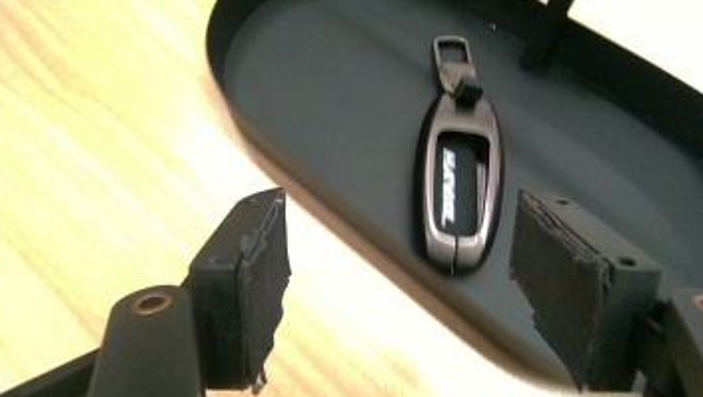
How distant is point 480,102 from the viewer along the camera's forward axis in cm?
21.2

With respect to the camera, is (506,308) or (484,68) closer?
(506,308)

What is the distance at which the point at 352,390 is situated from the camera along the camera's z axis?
0.179m

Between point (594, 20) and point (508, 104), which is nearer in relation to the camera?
point (508, 104)

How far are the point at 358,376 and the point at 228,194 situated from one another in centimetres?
10.5

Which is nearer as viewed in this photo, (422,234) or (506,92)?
(422,234)

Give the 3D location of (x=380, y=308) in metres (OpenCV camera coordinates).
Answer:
(0.013, 0.049, 0.192)

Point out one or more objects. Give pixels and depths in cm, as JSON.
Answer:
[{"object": "dark key fob", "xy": [460, 182], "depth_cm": 19.9}]

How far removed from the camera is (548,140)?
0.224 m

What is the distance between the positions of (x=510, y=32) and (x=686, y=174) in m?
0.120

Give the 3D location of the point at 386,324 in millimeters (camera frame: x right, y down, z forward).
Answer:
(15, 55, 189)

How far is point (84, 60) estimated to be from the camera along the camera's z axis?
25.1 cm

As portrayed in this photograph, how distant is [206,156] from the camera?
22.4cm

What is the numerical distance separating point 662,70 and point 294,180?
0.618 feet

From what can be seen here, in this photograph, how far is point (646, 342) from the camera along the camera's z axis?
6.7 centimetres

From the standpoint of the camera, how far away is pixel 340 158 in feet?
0.727

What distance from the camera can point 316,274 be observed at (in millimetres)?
198

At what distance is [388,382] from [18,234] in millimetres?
184
